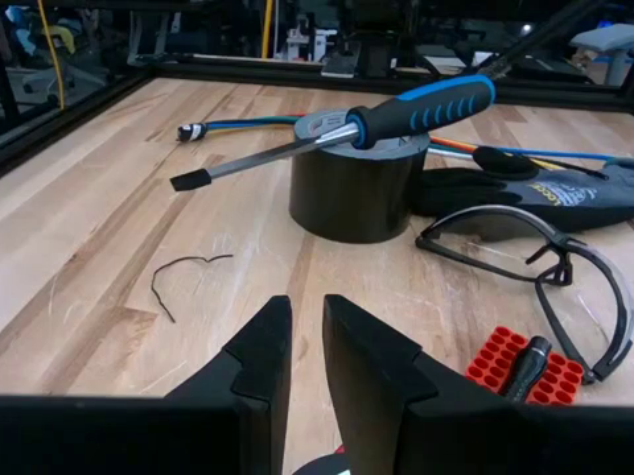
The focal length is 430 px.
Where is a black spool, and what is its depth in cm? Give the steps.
Location: (354, 184)
Edge pixels: (291, 188), (414, 188)
Size in the image = 414 - 291 = 123 px
Real size ≈ 9.6 cm
Distance from the camera = focal length × real size / size in the image = 430 × 9.6 / 123 = 33.6 cm
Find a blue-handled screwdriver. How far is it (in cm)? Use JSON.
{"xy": [445, 100], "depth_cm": 31.8}
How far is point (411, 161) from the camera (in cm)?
31.0
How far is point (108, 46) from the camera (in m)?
3.36
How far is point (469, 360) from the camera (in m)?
0.25
